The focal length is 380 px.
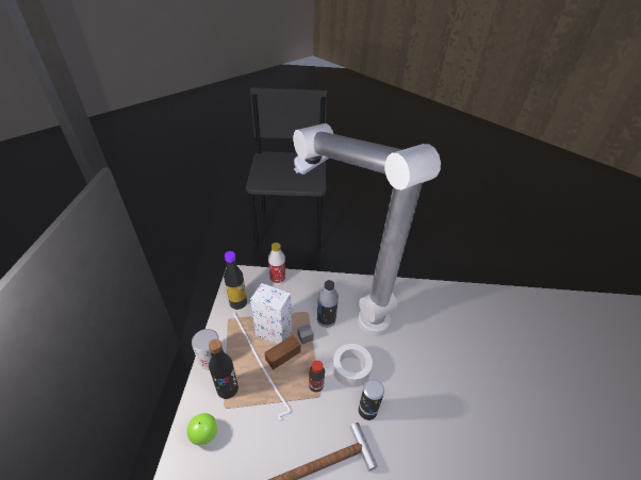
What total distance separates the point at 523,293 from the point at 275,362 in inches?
36.55

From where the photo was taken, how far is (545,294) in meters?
1.36

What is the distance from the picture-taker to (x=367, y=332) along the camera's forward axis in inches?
47.19

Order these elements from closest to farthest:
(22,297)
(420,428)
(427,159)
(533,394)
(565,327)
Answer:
(427,159) < (22,297) < (420,428) < (533,394) < (565,327)

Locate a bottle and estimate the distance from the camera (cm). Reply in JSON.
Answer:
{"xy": [222, 370], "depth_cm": 93.9}

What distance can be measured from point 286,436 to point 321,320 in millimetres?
357

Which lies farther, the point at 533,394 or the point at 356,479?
the point at 533,394

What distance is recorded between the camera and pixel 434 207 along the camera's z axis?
2.75 m

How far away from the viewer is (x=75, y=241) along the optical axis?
3.385ft

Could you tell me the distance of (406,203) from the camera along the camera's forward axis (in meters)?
0.86

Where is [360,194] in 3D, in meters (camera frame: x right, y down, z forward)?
(0.302, -0.345, 2.828)

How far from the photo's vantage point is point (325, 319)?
1193 mm

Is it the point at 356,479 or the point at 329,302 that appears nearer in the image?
the point at 356,479

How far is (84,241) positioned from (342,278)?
82.6 cm

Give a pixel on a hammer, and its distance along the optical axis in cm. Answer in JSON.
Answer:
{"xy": [323, 463], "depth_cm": 90.5}

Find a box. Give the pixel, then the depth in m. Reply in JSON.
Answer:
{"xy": [272, 313], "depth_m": 1.062}

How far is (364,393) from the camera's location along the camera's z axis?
93.1 centimetres

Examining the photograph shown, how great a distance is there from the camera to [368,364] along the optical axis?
1.08 meters

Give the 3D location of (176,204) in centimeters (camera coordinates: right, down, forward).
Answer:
(-101.5, -24.8, 265.0)

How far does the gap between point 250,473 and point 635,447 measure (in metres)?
1.01
